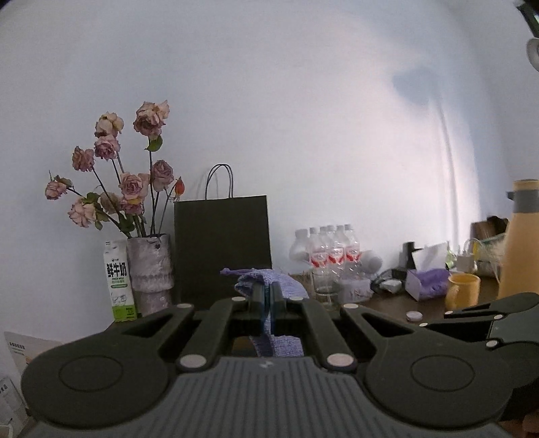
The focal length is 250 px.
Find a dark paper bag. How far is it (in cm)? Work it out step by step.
Position in the image: (218, 233)
Edge pixels: (176, 256), (269, 249)
Size in pixels = √((269 − 176)² + (256 − 249)²) = 93 px
Actual size ≈ 24.8 cm
Distance = focal length × actual size ÷ size in pixels = 250 × 24.8 ÷ 93 = 66.7 cm
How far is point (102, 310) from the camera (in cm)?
69.0
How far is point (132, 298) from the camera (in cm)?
62.8
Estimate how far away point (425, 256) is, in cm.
65.8
